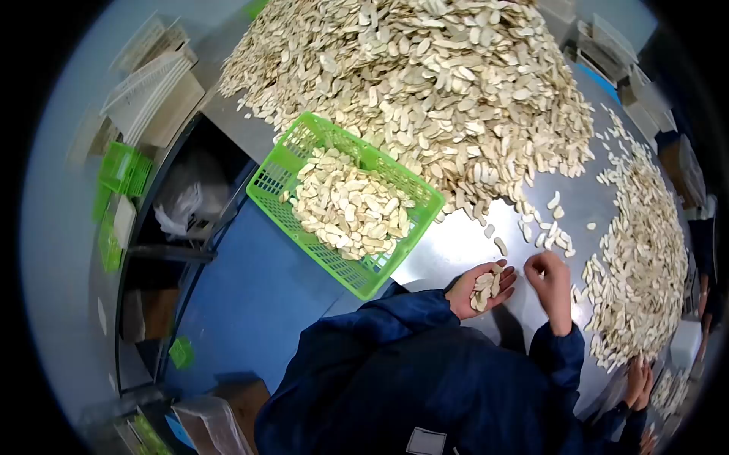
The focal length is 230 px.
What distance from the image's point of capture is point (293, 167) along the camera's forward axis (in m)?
0.49

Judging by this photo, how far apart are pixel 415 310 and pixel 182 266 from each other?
157.5 centimetres

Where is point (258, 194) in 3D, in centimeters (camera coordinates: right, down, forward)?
(-24.5, -9.9, 43.7)

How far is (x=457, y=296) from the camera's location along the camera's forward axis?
0.38m

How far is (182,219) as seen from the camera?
2.846 ft

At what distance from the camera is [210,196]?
3.534 feet

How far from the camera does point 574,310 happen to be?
380 mm

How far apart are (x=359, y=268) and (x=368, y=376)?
0.26m

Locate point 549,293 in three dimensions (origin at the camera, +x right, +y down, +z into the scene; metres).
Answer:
(0.255, 0.077, 0.269)

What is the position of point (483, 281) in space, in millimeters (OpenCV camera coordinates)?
(187, 71, 376)

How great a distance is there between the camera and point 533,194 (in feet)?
1.43

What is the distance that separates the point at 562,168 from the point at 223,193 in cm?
163.8

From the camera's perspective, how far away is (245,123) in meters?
0.56

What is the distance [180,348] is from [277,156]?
193.3 cm

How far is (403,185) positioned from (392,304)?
0.754ft

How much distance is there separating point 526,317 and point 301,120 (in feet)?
2.08

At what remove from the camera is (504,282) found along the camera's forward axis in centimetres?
37.8

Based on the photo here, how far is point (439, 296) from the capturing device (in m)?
0.38
